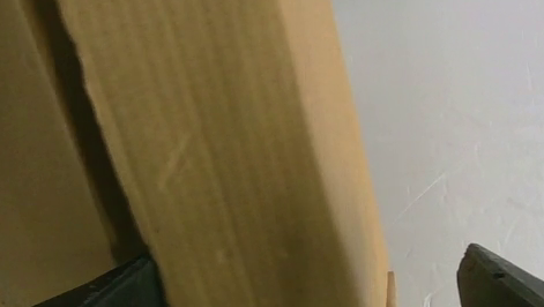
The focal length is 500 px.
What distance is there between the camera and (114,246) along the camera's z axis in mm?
148

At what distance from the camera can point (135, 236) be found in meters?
0.149

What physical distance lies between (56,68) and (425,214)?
303 millimetres

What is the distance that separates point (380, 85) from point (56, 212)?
30.3 cm

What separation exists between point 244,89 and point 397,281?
312 millimetres

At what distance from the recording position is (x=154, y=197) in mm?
124

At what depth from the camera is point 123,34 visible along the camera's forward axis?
117mm

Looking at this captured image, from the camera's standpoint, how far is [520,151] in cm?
34.8

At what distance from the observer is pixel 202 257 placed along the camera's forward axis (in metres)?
0.125

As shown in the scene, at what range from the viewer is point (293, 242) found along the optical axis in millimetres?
120

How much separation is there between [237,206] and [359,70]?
31.6cm

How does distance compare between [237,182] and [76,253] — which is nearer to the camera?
[237,182]

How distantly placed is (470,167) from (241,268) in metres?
0.288

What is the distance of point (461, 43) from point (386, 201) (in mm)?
134

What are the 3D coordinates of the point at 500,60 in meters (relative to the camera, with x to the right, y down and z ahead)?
(0.169, -0.069, 0.359)

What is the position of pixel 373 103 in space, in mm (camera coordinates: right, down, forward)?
(84, -41, 407)

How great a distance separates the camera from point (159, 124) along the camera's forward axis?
12.0cm

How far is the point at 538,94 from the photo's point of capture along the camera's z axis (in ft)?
1.132

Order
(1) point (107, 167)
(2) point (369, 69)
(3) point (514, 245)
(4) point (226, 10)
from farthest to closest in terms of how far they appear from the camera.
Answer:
1. (2) point (369, 69)
2. (3) point (514, 245)
3. (1) point (107, 167)
4. (4) point (226, 10)

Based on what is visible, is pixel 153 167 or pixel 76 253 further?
pixel 76 253

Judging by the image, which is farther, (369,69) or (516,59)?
(369,69)

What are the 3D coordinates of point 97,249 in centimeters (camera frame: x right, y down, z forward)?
(-5.0, 2.8, 14.9)

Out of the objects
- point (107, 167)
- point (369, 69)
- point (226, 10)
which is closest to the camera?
point (226, 10)
